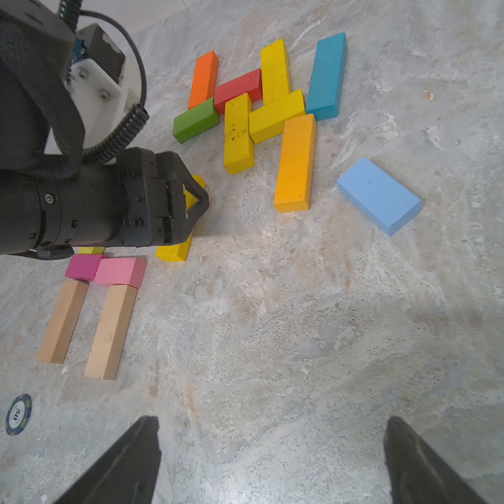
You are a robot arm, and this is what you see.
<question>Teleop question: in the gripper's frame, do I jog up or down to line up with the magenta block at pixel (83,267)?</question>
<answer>down</answer>
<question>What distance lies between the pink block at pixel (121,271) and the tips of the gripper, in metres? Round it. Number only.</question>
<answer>0.28</answer>
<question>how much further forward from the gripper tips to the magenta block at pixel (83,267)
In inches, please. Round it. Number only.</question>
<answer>10</answer>
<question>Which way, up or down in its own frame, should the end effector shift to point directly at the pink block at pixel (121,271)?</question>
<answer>down</answer>
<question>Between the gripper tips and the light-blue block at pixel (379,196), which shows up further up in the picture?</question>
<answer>the light-blue block at pixel (379,196)</answer>
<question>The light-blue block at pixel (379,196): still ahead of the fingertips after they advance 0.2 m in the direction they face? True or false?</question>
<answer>false</answer>
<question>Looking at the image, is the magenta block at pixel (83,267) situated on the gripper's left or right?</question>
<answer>left</answer>
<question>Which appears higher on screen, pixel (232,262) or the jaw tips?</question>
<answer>pixel (232,262)</answer>
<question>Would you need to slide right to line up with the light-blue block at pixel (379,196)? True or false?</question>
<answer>true</answer>
